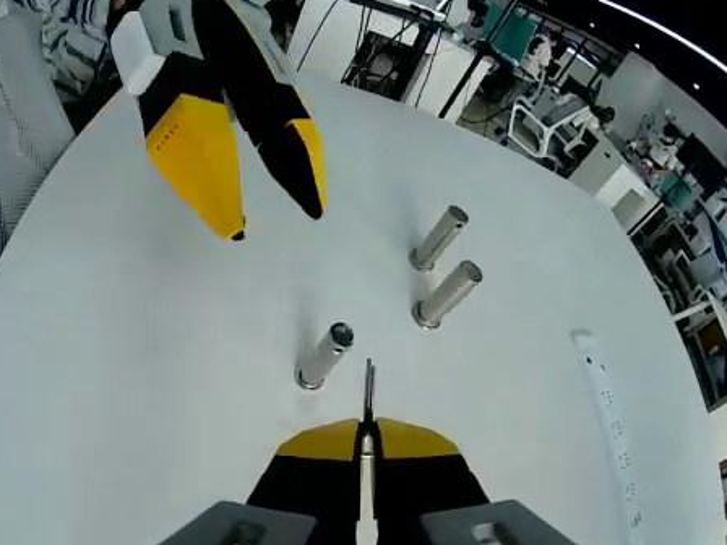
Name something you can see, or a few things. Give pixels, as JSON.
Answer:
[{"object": "cotter pin", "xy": [367, 398]}]

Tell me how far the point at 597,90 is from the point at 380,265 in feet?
20.19

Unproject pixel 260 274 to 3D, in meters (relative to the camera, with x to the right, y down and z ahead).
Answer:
(-0.074, 0.002, 0.239)

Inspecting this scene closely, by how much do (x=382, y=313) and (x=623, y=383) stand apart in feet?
1.23

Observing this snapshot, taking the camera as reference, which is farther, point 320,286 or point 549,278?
point 549,278

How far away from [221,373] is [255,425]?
0.122ft

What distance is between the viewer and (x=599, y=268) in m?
0.52

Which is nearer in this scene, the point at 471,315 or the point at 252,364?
the point at 252,364

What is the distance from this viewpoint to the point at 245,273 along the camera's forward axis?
23.4cm

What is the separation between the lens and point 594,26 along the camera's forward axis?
346.5 cm

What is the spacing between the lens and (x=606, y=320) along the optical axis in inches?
16.45

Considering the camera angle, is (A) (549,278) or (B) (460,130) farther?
(B) (460,130)

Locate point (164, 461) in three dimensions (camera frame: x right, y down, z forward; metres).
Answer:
(-0.105, 0.102, 0.141)

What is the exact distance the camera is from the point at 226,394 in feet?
0.59

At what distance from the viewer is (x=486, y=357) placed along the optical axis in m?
0.28

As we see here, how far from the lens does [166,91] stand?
9.0 centimetres

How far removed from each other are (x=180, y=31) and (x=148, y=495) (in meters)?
0.22

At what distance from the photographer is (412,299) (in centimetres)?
28.4
